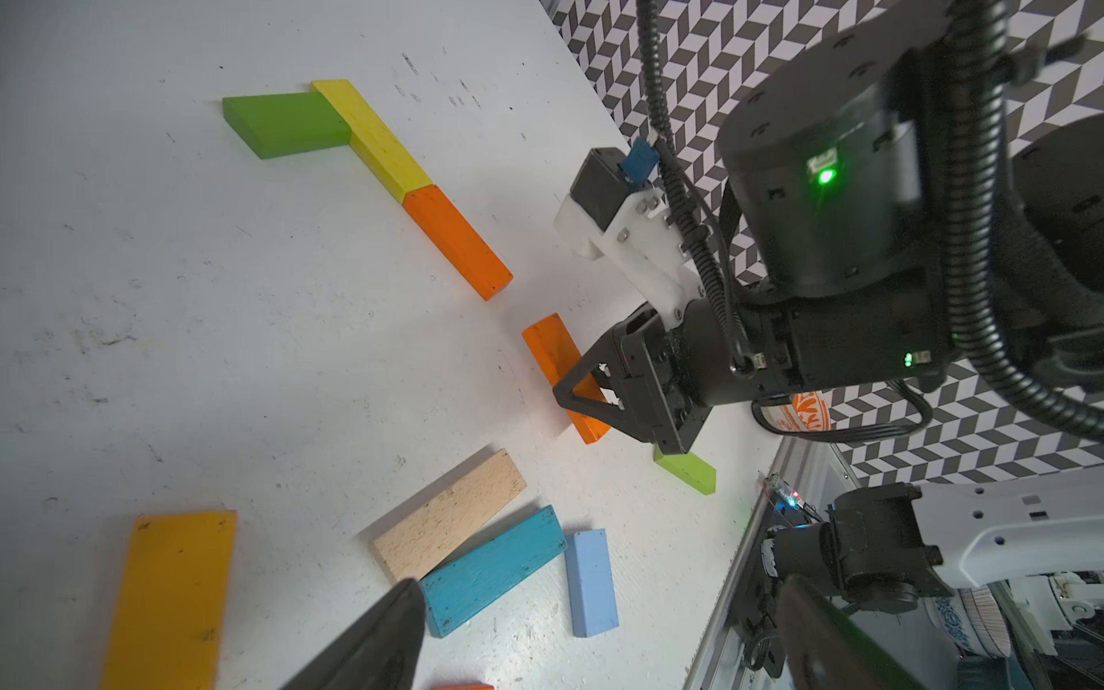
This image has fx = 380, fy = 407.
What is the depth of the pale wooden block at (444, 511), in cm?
20.7
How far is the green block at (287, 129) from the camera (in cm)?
24.7
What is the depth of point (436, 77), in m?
0.374
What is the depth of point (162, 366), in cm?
17.9
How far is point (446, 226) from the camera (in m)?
0.294
